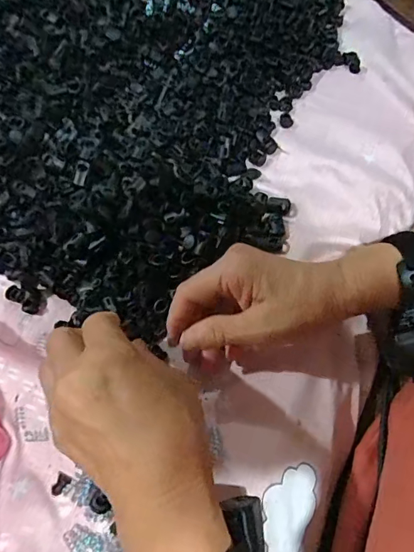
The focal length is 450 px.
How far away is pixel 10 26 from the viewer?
468 millimetres

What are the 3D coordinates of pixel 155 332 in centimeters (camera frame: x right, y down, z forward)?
(-3.8, 4.7, 35.9)

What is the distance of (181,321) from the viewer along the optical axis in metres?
0.320

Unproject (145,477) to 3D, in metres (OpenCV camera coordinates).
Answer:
(-0.029, 0.103, 0.223)

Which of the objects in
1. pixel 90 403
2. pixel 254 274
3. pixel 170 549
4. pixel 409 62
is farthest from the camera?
pixel 409 62

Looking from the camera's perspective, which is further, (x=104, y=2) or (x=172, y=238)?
(x=104, y=2)

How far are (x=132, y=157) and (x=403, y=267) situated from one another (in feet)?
0.782

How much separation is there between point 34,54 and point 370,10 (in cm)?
34.7

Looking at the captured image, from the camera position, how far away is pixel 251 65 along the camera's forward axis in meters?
0.450

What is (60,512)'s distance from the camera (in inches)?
12.63

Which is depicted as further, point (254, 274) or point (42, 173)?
point (42, 173)

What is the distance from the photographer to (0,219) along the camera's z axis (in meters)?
0.400

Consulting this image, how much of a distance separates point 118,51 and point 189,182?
0.589ft

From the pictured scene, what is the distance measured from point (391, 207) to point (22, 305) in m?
0.326

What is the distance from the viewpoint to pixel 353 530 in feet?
1.028

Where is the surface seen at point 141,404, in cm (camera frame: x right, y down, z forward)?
(-3.3, 7.0, 23.9)

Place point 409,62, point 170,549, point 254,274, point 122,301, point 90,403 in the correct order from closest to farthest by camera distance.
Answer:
point 170,549 → point 90,403 → point 254,274 → point 122,301 → point 409,62

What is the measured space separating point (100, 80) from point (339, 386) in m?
0.366

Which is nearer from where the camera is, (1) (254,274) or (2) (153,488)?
(2) (153,488)

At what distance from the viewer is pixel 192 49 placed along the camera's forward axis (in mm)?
472

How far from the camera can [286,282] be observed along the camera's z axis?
302mm

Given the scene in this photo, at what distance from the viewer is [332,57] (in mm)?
463

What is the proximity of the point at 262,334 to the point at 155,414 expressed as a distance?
0.295ft
